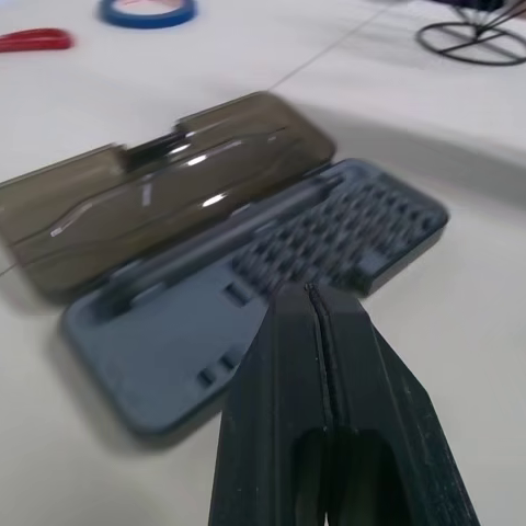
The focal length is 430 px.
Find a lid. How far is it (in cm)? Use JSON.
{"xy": [76, 218], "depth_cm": 24.7}
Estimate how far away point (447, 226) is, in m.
0.27
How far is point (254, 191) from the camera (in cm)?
27.0
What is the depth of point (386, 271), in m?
0.23
